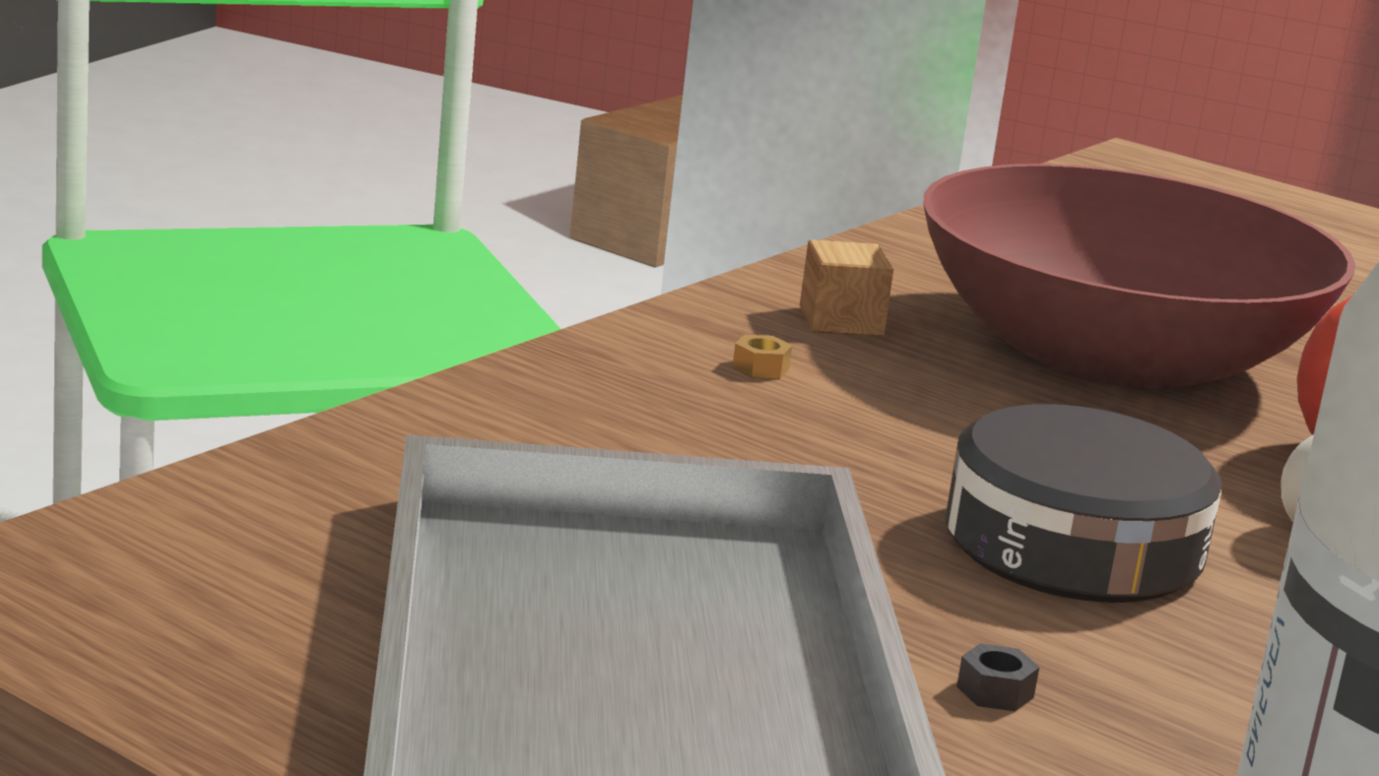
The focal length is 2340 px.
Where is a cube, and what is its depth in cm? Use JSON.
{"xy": [846, 288], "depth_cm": 92.5}
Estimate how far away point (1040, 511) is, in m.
0.72
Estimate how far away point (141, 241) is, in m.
2.28
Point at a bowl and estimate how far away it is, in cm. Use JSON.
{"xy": [1133, 254], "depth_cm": 100.0}
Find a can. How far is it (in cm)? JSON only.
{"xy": [1083, 502], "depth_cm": 71.6}
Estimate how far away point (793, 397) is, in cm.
86.3
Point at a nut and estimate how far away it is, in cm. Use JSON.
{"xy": [998, 677], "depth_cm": 65.4}
